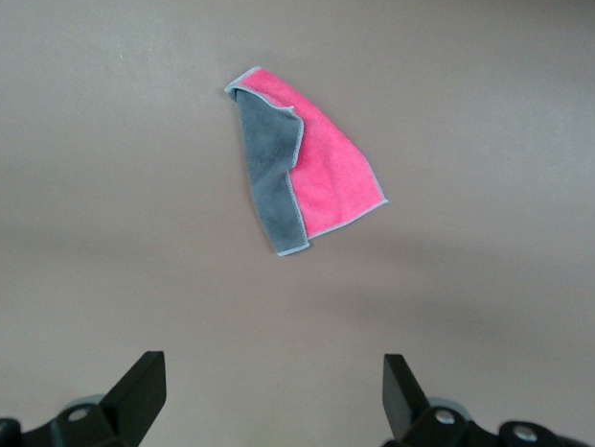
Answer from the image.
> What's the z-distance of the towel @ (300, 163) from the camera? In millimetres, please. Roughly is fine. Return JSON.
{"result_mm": 502}
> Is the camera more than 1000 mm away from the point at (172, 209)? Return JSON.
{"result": false}
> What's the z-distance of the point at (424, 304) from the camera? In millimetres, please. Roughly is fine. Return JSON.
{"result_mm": 539}
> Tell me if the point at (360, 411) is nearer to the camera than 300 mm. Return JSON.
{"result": false}
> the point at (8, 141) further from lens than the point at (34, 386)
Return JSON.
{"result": false}
